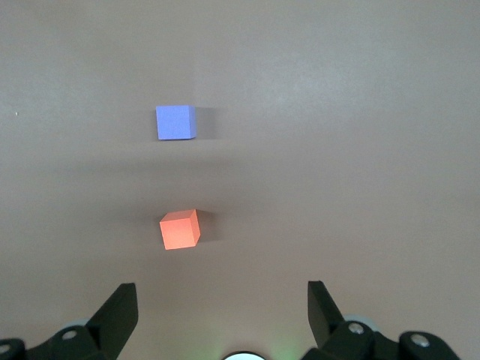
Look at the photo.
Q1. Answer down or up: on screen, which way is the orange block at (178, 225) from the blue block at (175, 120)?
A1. Down

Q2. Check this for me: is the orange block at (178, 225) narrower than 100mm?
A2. Yep

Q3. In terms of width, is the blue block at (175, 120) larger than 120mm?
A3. Nope

